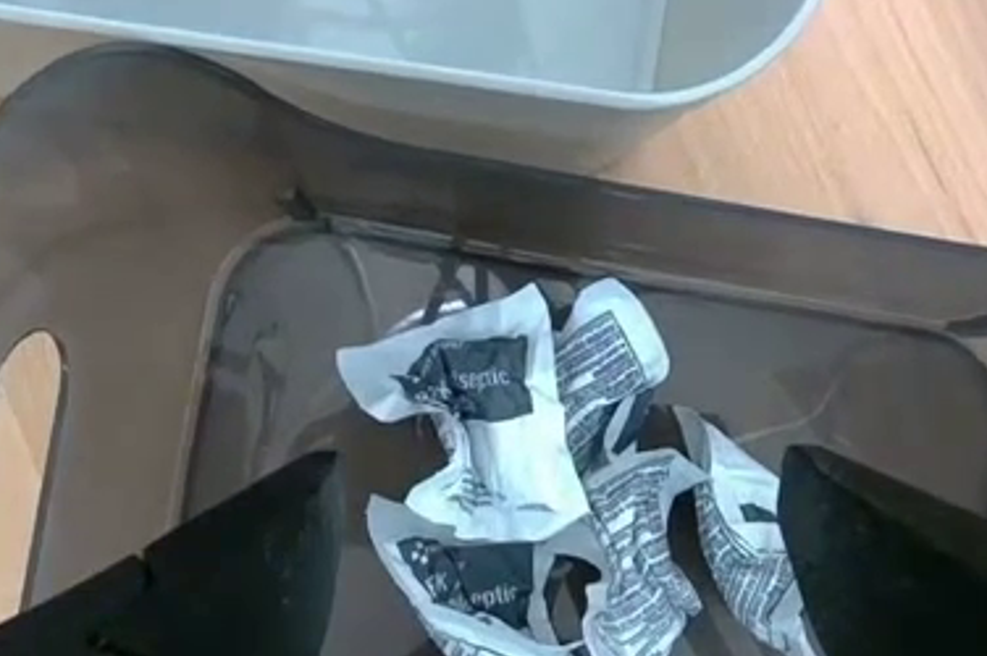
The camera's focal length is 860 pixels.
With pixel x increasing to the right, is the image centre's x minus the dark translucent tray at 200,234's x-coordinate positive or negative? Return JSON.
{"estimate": "positive"}

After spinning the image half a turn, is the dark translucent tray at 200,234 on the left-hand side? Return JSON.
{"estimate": "no"}

